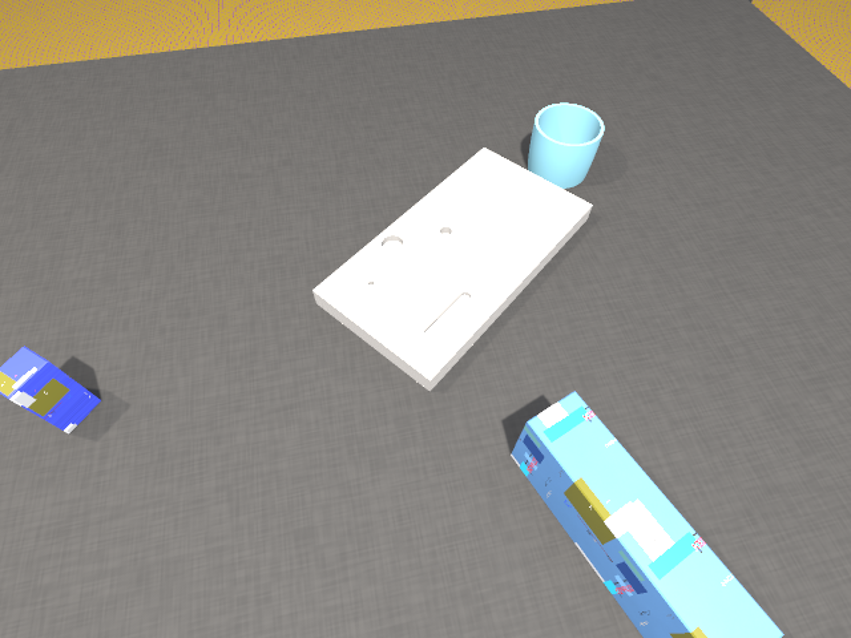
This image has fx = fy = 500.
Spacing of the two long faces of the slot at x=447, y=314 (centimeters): 0.9
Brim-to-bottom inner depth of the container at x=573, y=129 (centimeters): 4.6
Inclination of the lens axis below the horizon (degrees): 57
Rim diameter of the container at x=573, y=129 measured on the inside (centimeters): 5.5
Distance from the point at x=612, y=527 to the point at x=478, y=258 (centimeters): 21.9
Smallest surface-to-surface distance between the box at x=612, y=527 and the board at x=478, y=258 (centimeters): 7.0
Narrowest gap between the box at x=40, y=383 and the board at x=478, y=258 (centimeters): 16.3
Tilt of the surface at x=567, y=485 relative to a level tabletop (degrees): 89
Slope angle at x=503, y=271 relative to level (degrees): 0
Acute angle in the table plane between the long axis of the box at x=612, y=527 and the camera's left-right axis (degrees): 58
